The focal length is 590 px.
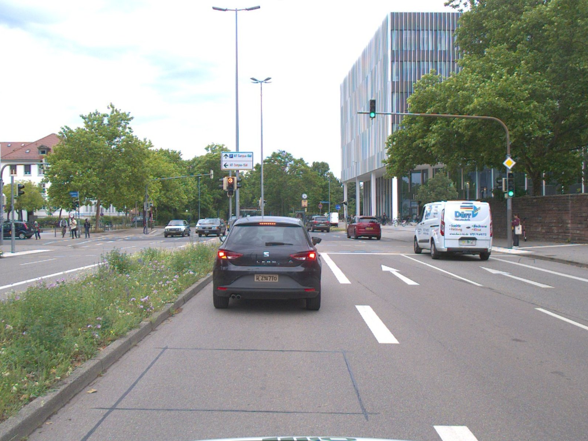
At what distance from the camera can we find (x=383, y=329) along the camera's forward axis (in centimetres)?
802

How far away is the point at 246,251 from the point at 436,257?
13.2m

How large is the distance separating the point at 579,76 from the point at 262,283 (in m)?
27.6

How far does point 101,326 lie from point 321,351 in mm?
2534

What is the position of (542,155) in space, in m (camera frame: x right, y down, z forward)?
(16.21, -4.04, 39.18)

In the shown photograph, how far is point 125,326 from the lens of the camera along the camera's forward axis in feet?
22.4

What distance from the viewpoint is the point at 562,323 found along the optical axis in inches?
346

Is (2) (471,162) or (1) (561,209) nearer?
(1) (561,209)

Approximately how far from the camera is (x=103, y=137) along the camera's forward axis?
196ft

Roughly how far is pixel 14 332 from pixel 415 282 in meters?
9.17

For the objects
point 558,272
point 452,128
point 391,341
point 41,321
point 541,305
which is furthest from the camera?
point 452,128

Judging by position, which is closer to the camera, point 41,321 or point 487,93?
point 41,321

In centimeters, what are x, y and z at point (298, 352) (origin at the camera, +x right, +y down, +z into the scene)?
(5, 142, 670)

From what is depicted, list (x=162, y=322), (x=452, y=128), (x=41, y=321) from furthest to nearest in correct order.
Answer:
1. (x=452, y=128)
2. (x=162, y=322)
3. (x=41, y=321)

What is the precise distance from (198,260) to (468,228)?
9576 mm

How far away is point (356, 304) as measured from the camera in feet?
33.6

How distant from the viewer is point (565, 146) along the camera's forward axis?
124ft

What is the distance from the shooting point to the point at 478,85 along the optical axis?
103ft

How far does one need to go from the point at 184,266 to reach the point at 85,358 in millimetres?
7102

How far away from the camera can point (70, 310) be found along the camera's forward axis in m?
6.86

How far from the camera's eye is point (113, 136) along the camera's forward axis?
6063cm

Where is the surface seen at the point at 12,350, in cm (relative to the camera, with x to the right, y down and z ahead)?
(-284, 124, 592)
